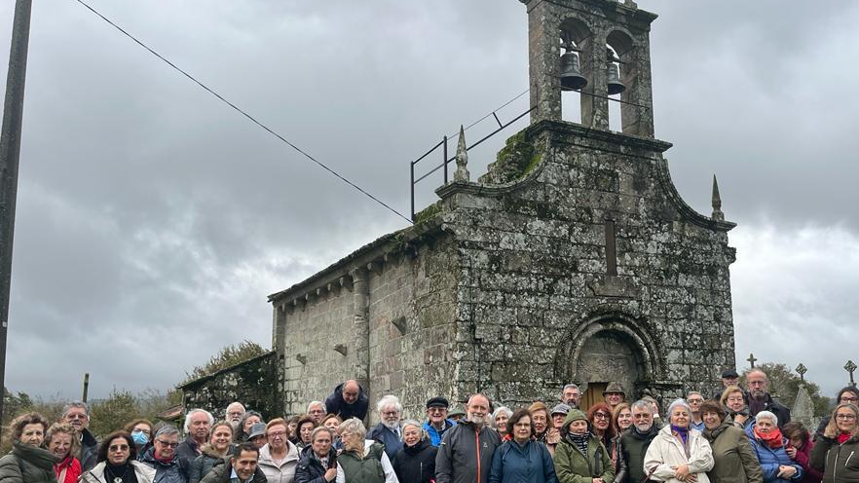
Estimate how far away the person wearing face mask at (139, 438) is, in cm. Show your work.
Opposite edges: (129, 422), (142, 456)
Real size ≈ 34.3 cm
Apparent size = √((142 − 129)² + (456 − 422)²) = 36 px
Focal length ≈ 770 px
Depth = focal length × real size / apparent size = 770 × 34.3 / 36 = 733.6 cm
